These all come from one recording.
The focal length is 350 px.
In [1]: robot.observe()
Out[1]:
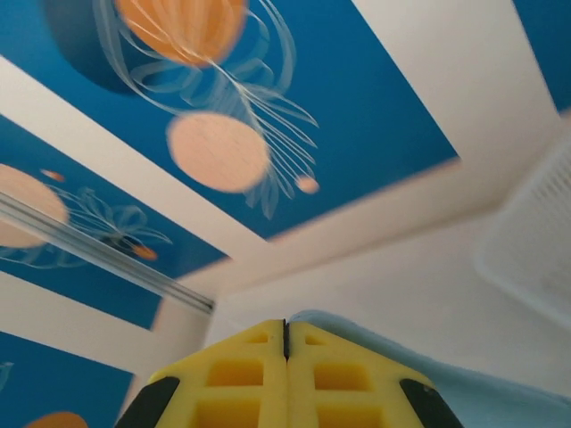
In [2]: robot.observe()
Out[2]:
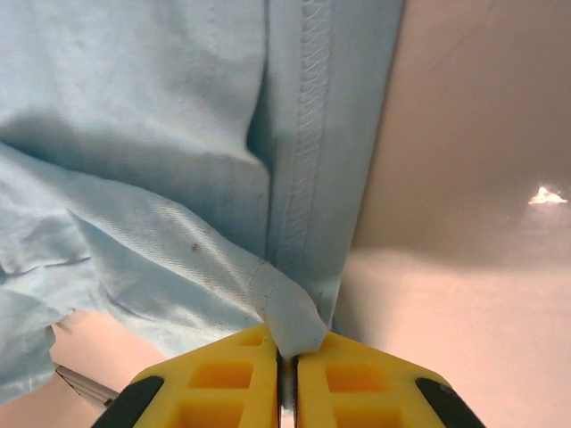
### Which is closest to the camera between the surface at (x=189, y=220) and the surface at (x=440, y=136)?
surface at (x=440, y=136)

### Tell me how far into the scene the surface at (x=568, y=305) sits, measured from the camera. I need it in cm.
7.9

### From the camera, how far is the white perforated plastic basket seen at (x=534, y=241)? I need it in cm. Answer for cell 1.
46.3

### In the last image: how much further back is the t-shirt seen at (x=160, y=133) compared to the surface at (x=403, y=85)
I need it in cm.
4.0

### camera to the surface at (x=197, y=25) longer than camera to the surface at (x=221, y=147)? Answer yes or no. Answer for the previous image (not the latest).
No.

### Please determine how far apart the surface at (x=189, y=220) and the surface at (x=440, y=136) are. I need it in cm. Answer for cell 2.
7.6

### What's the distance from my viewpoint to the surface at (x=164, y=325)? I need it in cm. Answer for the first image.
96.2

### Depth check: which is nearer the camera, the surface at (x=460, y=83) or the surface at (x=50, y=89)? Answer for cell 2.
surface at (x=460, y=83)

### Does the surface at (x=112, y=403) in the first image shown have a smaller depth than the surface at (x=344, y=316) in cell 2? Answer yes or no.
No.

